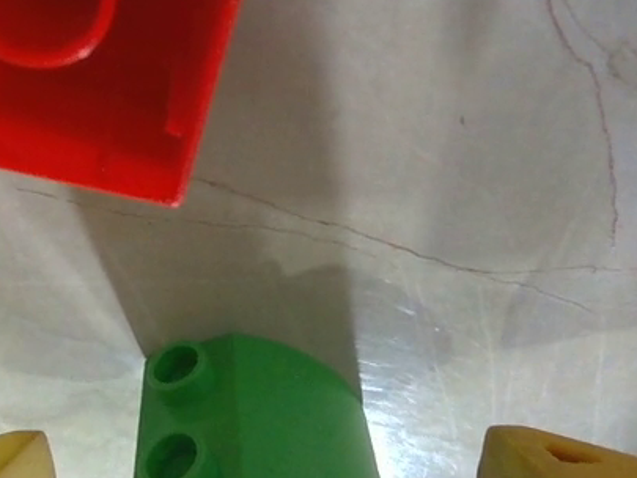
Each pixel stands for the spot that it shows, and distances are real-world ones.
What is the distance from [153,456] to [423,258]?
4.8 centimetres

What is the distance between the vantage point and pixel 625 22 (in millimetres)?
77

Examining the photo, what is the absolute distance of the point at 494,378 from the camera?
116 mm

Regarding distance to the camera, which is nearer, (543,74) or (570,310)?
(543,74)

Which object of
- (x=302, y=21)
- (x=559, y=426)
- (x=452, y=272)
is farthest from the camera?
(x=559, y=426)

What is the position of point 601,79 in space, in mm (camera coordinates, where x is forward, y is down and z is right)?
(81, -20, 35)

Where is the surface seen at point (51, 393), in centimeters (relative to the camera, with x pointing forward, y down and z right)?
(10.2, 2.7, -4.6)

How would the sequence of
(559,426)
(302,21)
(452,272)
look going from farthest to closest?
1. (559,426)
2. (452,272)
3. (302,21)

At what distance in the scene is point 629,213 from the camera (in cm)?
9.6

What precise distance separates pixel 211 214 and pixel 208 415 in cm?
2.8

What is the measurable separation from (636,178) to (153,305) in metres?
0.073

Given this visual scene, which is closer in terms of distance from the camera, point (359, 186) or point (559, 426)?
point (359, 186)

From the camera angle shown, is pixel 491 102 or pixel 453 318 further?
pixel 453 318

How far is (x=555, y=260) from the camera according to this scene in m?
0.100

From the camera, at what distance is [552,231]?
0.096 m

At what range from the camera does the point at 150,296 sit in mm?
92

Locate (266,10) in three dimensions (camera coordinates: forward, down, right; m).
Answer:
(0.069, -0.026, -0.006)

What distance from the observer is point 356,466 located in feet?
0.312

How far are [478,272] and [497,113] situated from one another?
0.090ft

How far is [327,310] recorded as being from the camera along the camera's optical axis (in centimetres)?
9.9

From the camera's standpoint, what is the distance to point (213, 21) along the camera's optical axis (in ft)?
0.154

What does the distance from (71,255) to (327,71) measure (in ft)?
0.144
